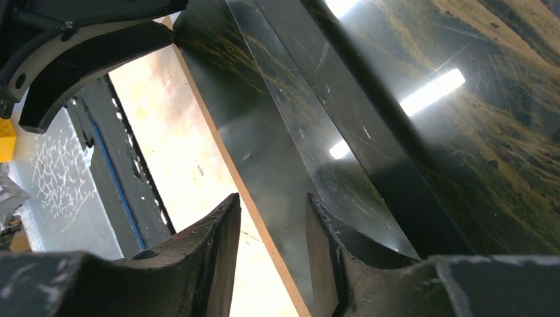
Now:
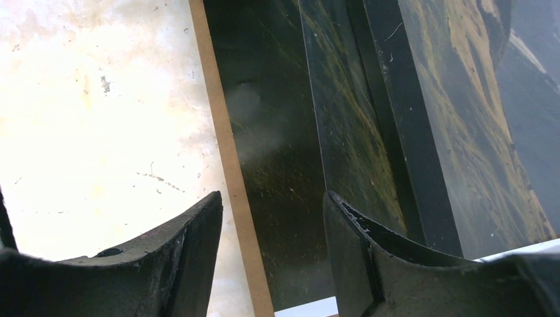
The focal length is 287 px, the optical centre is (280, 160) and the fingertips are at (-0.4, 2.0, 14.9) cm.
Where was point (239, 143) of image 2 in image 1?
[260, 208]
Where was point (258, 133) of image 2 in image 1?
[270, 197]
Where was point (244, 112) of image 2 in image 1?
[255, 183]
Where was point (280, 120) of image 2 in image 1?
[282, 181]
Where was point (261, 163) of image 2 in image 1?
[280, 222]
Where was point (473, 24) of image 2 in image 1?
out of view
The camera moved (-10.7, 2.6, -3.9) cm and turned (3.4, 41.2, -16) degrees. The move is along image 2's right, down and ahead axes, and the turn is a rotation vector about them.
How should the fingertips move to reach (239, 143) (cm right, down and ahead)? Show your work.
In image 1: (260, 208)
Lens distortion: small
With the camera's turn undone = (260, 208) rotated by (-3.4, -41.2, 16) degrees = (-34, 202)
Disparity in x = -34 - 239 = -273 px
Pixels from centre = -34 - 280 = -314 px
Depth = (focal length * move right - pixels from centre * move ahead) / disparity = (287 * (-10.7) - (-314) * (-3.9)) / (-273) = (-3070.9 - 1224.6) / (-273) = -4295.5 / (-273) = 15.7 cm
Right of the camera = (x - centre x) * depth / focal length = (239 - 280) * 15.7 / 287 = -2.2 cm
Down from the camera = (y - centre y) * depth / focal length = (143 - 160) * 15.7 / 287 = -0.9 cm
Offset = (right, down, depth) - fingertips = (-2.2, -0.9, 15.7) - (-0.4, 2.0, 14.9) = (-1.8, -2.9, 0.8) cm
Would the fingertips close on that exact spot? no
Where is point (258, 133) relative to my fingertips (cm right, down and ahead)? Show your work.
In image 1: (270, 197)
Lens distortion: small
With the camera's turn undone = (270, 197) rotated by (-3.4, -41.2, 16) degrees = (-8, 189)
Disparity in x = -8 - 258 = -266 px
Pixels from centre = -8 - 280 = -288 px
Depth = (focal length * move right - pixels from centre * move ahead) / disparity = (287 * (-10.7) - (-288) * (-3.9)) / (-266) = (-3070.9 - 1123.2) / (-266) = -4194.1 / (-266) = 15.8 cm
Right of the camera = (x - centre x) * depth / focal length = (258 - 280) * 15.8 / 287 = -1.2 cm
Down from the camera = (y - centre y) * depth / focal length = (133 - 160) * 15.8 / 287 = -1.5 cm
Offset = (right, down, depth) - fingertips = (-1.2, -1.5, 15.8) - (-0.4, 2.0, 14.9) = (-0.8, -3.5, 0.9) cm
Would the fingertips close on that exact spot? no
